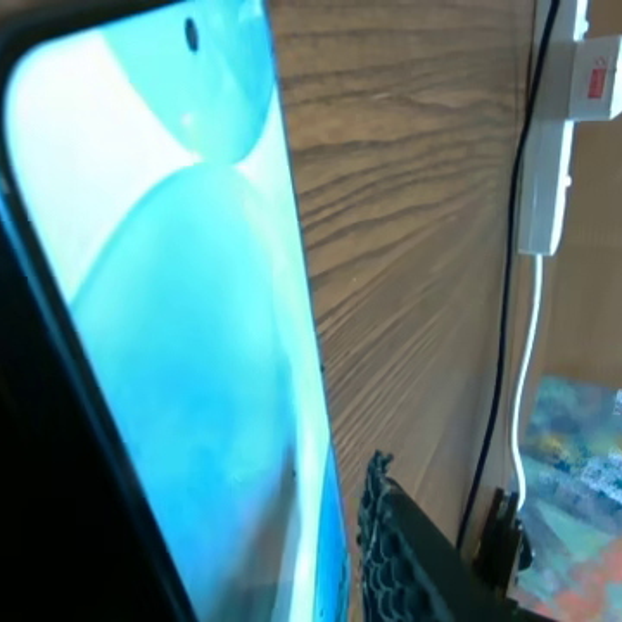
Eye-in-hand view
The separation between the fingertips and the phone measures sixty-seven millimetres.
